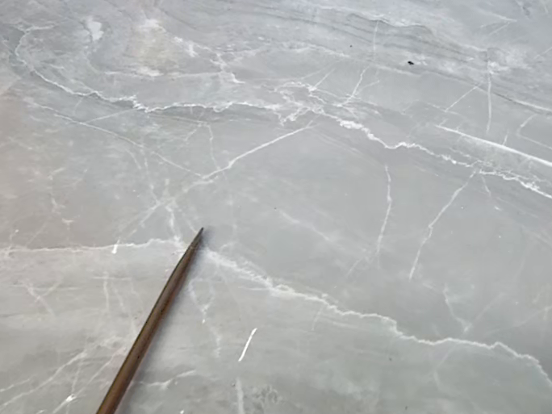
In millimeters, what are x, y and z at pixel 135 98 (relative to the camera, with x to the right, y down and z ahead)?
(-67, -53, 298)

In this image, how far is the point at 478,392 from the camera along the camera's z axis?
0.175 meters

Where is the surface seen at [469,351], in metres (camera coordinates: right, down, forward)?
(0.068, 0.047, 0.184)

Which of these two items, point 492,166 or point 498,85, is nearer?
point 492,166

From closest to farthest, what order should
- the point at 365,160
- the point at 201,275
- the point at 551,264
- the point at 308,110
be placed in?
the point at 551,264 < the point at 201,275 < the point at 365,160 < the point at 308,110

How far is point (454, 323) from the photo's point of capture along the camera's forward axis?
190mm

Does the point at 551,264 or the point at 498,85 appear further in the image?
the point at 498,85

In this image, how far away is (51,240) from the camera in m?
0.249

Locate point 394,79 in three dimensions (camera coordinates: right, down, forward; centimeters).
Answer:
(6.3, -6.3, 27.7)

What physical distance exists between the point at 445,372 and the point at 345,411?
0.116 ft

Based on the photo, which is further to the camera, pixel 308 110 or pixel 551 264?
pixel 308 110

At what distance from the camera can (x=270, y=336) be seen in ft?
0.667

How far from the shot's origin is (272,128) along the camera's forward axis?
0.269 meters

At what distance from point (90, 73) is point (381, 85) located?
0.511 feet

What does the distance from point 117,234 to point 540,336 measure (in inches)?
6.70

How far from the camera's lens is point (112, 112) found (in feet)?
0.966

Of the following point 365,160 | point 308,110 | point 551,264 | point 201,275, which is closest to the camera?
point 551,264

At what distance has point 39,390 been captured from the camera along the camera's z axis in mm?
209

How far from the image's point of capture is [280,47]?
30.9 centimetres

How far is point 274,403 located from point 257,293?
0.133 ft

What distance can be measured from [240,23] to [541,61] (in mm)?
176

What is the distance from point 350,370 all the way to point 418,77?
153 millimetres

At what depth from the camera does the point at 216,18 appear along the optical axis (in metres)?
0.334
